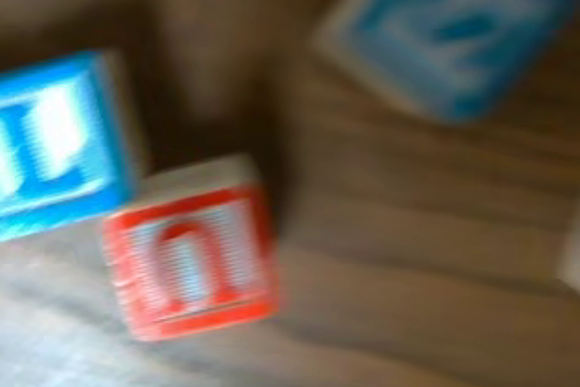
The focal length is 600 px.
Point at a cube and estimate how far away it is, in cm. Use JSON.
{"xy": [189, 257], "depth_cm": 12.7}
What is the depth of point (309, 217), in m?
0.151
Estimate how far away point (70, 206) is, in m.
0.120
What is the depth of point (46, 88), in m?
0.112
